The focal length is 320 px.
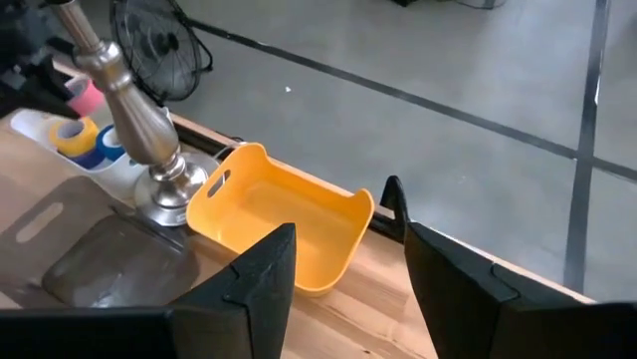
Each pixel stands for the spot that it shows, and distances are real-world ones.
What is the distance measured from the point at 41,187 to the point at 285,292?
0.589 meters

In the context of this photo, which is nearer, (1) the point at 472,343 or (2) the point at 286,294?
(1) the point at 472,343

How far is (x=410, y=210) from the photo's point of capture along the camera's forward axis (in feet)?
4.857

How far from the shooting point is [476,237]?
55.50 inches

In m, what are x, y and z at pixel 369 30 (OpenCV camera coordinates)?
(0.324, -1.084, 2.336)

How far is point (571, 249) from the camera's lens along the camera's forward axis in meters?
1.378

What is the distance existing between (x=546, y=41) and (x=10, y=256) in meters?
2.965

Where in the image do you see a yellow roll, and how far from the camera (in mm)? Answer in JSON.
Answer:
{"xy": [73, 138], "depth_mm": 476}

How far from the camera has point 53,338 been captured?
36mm

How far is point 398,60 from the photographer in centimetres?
213.7

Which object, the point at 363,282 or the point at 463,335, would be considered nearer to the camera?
the point at 463,335

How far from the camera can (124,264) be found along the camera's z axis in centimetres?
42.3

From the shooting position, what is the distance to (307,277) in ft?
1.365

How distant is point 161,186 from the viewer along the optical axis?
0.429 m

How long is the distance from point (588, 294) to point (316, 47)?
1.988 m

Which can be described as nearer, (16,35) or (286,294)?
(286,294)

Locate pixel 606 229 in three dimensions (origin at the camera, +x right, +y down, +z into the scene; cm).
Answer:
(126.3, 22.5, 143.2)

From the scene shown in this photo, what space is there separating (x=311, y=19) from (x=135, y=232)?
2347 mm
